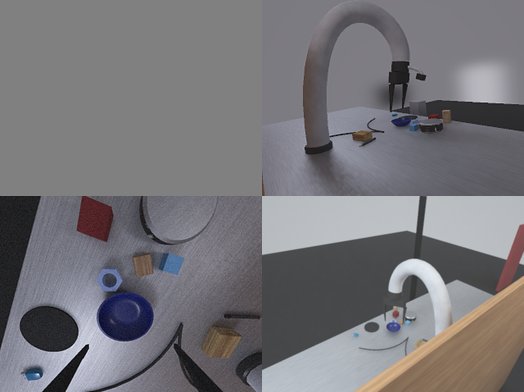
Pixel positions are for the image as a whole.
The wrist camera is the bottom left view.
In the gripper's forward direction, the gap from the tips to the can at (x=176, y=217) measures 0.8 centimeters.
In the gripper's forward direction, the gap from the tips to the block at (x=143, y=265) measures 3.6 centimeters.
In the gripper's forward direction, the gap from the tips to the bowl at (x=125, y=316) measures 6.0 centimeters.
For the jaws to point directly at the block at (x=143, y=265), the camera frame direction is up.
Horizontally, the bowl at (x=125, y=316) is offset from the gripper to the left.
The end-effector-frame vertical offset from the gripper line to the bowl at (x=125, y=316) comes out to 1.5 centimeters up.
